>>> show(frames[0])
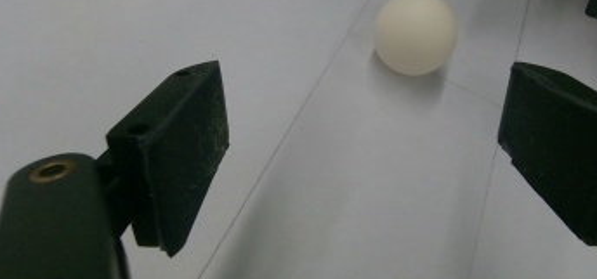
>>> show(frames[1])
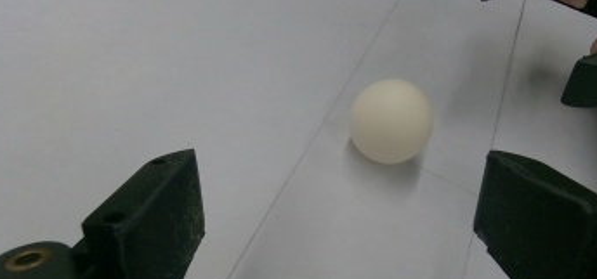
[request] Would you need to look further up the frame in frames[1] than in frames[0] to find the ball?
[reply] no
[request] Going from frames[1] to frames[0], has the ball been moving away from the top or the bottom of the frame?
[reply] the bottom
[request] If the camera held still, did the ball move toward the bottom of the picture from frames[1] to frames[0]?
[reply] no
